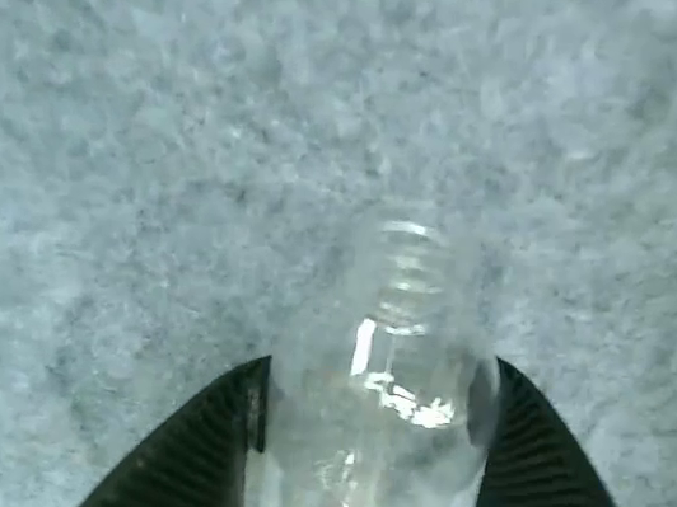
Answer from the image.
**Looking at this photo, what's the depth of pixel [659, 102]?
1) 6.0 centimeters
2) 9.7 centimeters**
2

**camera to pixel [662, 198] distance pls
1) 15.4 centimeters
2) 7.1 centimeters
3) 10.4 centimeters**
3

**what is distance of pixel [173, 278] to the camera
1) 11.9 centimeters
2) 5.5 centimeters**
1

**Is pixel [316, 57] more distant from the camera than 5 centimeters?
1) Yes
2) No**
1

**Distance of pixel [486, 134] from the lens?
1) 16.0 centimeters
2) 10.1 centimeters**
2

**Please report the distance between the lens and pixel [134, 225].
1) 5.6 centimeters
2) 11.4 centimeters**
2

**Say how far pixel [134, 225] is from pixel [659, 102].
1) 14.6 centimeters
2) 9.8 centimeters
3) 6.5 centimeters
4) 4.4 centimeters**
2

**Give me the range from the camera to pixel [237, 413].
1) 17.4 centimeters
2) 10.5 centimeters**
2

